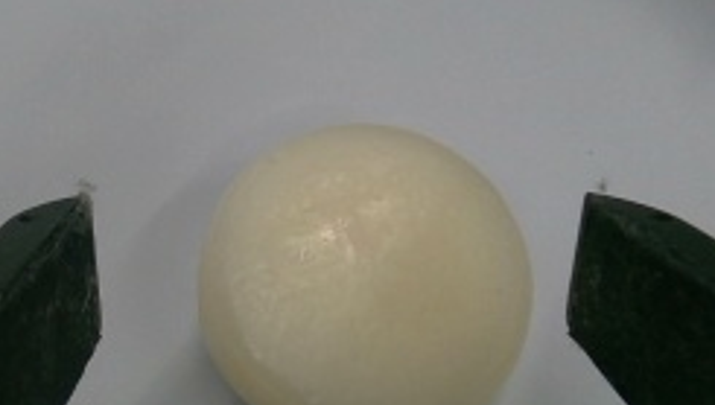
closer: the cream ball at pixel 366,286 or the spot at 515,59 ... cream ball at pixel 366,286
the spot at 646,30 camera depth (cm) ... 20.8
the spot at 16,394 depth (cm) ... 6.9
